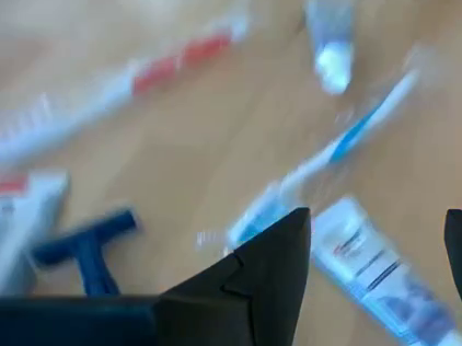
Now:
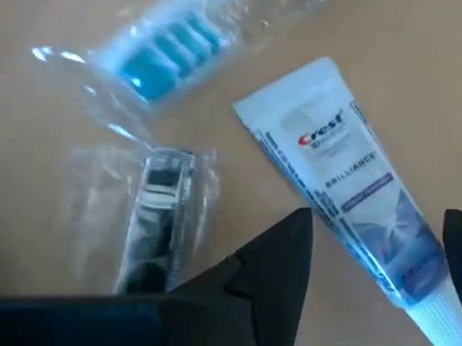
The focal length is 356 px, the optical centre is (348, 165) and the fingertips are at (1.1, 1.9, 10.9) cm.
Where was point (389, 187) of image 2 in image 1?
[398, 270]
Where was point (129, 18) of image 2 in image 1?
[241, 210]
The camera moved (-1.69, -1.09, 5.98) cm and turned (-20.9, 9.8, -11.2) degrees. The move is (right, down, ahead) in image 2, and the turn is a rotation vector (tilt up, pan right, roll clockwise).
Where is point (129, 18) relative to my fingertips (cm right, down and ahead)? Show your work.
Same point in image 1: (241, 210)
Lens distortion: small
Without the rotation = (241, 210) rotated by (20.9, -9.8, 11.2) degrees = (171, 46)
Parallax in x = 171 - 129 = 42 px
Pixels from centre = 171 - 348 = -177 px
Depth = (focal length · move right - pixels from centre · move ahead) / parallax = (356 · (-1.69) - (-177) · 5.98) / 42 = (-601.64 - (-1058.46)) / 42 = 456.82 / 42 = 10.9 cm
Right of the camera = (x - centre x) · depth / focal length = (129 - 348) · 10.9 / 356 = -6.7 cm
Down from the camera = (y - centre y) · depth / focal length = (18 - 165) · 10.9 / 356 = -4.5 cm
From the fingertips = (right, down, depth) - fingertips = (-6.7, -4.5, 10.9) - (1.1, 1.9, 10.9) = (-7.8, -6.4, 0.0) cm
Is that point where the fingertips would close? no
